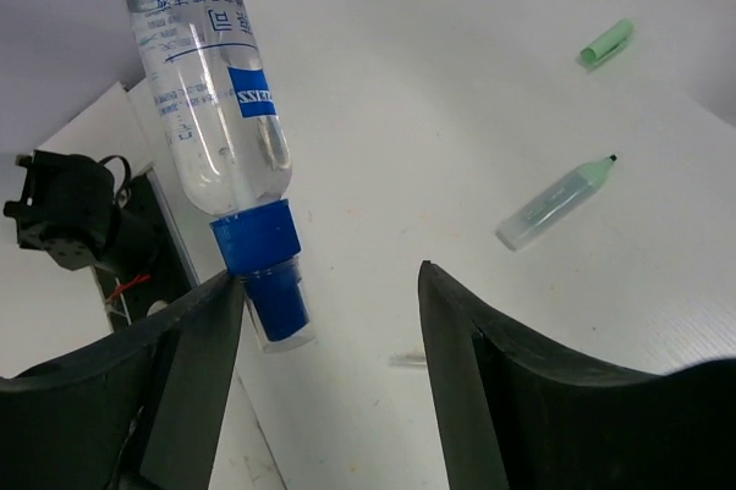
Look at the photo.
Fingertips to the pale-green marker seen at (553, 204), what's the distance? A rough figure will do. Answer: 11 inches, roughly.
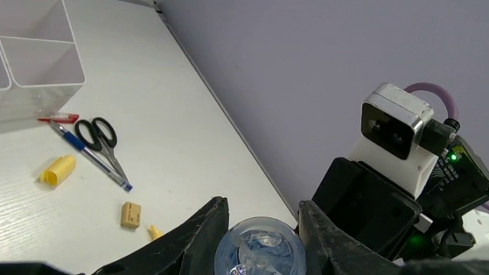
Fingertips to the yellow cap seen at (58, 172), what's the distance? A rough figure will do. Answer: 14 inches, roughly.
